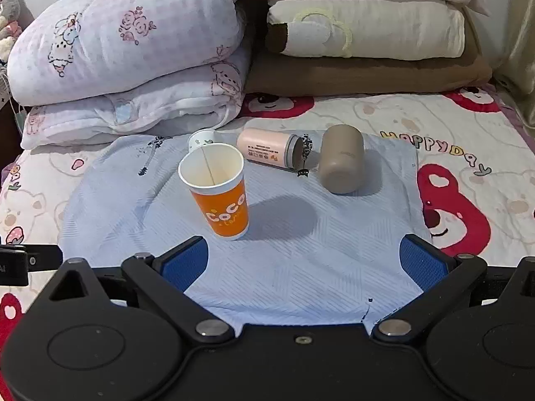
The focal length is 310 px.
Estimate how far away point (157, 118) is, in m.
0.63
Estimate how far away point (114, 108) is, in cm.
64.0
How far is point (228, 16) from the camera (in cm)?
55.8
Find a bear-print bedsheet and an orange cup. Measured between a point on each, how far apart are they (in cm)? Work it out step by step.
Bear-print bedsheet: pixel (490, 198), depth ≈ 53.0 cm
Orange cup: pixel (213, 170), depth ≈ 43.6 cm
Difference across the image ≈ 50.2 cm
Depth difference = 53.0 − 43.6 = 9.4 cm
Distance = √(difference across the image² + depth difference²) = √(50.2² + 9.4²) = 51.1 cm
